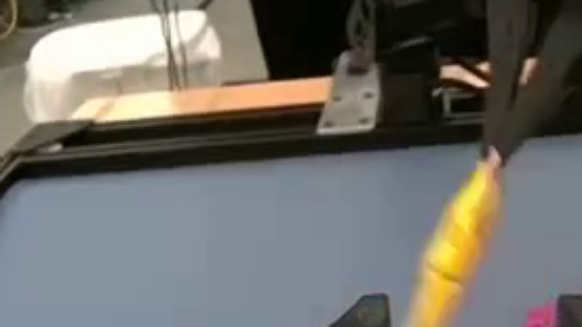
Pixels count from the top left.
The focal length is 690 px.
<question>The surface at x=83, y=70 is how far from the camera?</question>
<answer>Approximately 175.3 cm</answer>
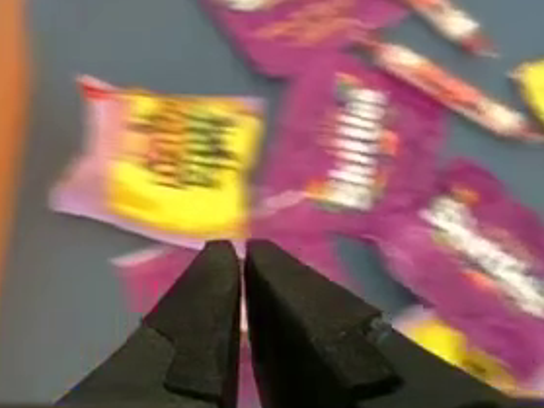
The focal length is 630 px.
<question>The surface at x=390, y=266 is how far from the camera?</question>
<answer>Approximately 25.9 cm</answer>
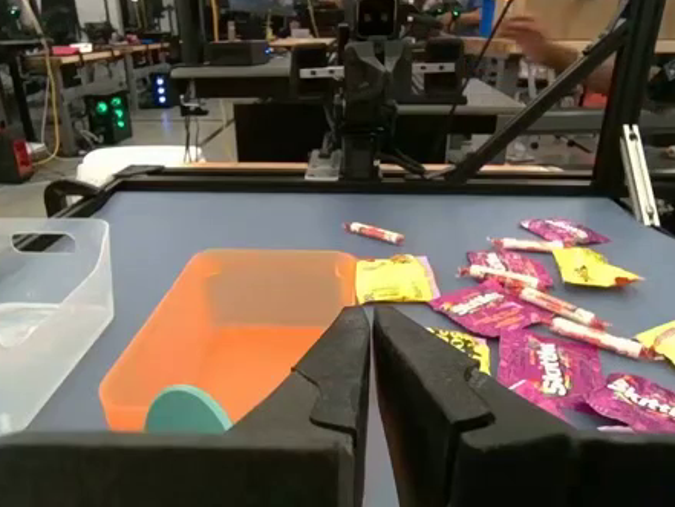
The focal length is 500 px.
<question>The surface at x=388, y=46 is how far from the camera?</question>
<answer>Approximately 52.7 cm</answer>
